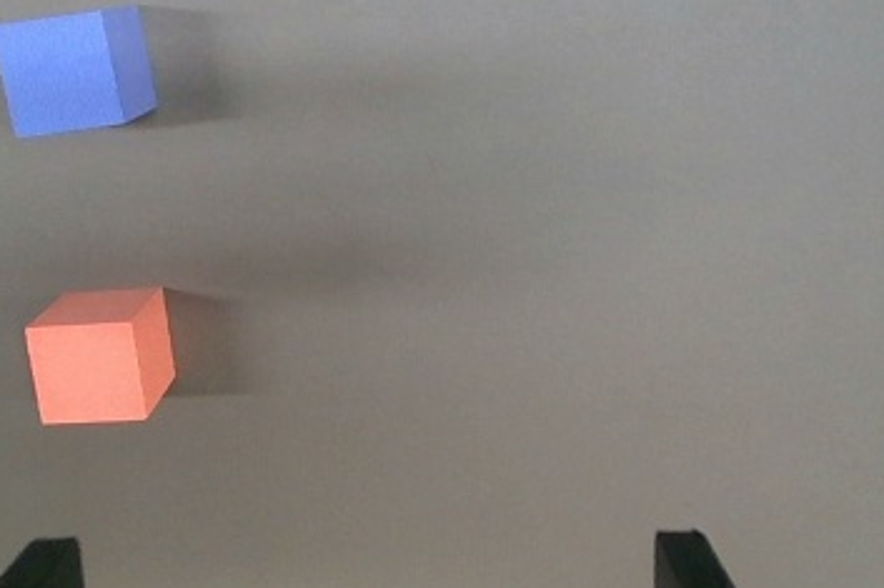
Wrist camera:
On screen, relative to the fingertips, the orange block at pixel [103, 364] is higher.
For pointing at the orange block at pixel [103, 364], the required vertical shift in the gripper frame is down.
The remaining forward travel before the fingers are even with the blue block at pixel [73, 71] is 356 mm.
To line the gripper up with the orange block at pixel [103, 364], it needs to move 173 mm left.
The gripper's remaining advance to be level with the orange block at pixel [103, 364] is 381 mm.
